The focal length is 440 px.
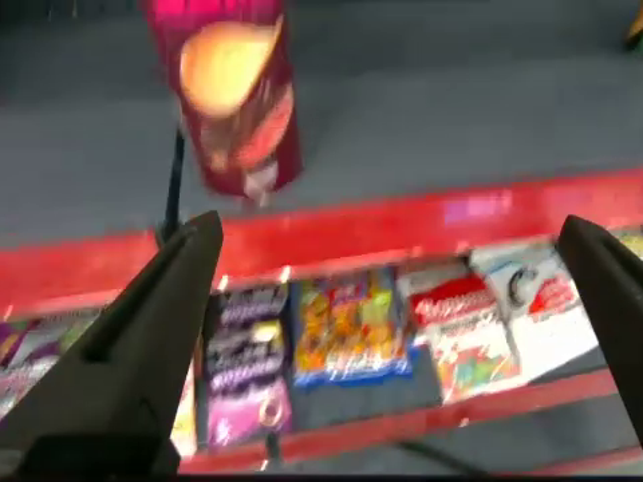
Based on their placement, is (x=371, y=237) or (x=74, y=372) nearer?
(x=74, y=372)

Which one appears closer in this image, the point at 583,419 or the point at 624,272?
the point at 624,272

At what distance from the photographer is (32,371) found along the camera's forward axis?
0.620 m

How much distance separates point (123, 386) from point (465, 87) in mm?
340

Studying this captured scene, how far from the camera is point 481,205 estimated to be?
0.264 m

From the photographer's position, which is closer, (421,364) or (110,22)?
(110,22)

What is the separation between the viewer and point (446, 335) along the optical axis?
0.612 metres

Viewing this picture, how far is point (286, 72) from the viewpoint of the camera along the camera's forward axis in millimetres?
224

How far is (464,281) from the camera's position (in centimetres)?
65.5

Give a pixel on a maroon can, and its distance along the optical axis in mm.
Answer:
[235, 99], 218 mm

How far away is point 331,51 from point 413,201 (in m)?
0.200

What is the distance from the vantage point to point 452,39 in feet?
1.312

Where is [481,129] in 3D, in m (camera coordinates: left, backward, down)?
(-0.115, -0.305, -0.080)

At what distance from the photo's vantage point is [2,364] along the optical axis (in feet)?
2.119

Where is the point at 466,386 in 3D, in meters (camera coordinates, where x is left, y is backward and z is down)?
(-0.203, -0.588, 0.202)

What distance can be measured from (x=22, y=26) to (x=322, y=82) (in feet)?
0.985

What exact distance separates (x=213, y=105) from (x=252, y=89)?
0.068 ft

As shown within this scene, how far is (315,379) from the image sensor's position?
1.941 ft
